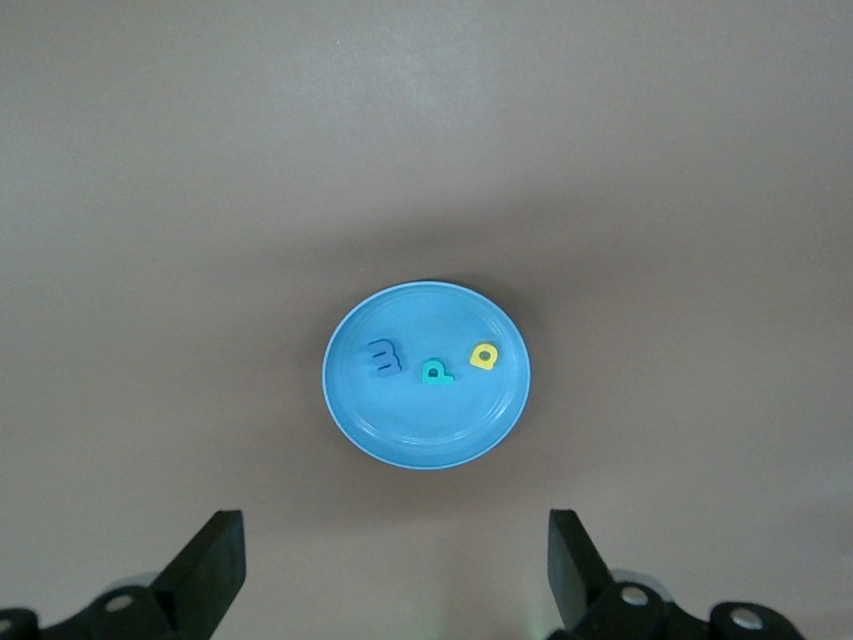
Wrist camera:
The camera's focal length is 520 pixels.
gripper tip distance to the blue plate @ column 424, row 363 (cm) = 33.9
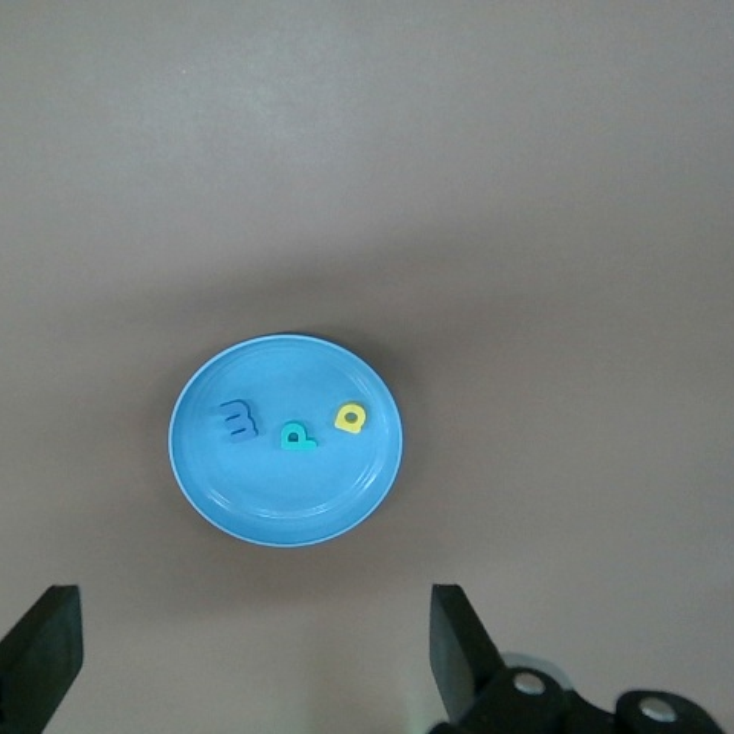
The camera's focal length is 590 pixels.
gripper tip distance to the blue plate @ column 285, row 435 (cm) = 34.8
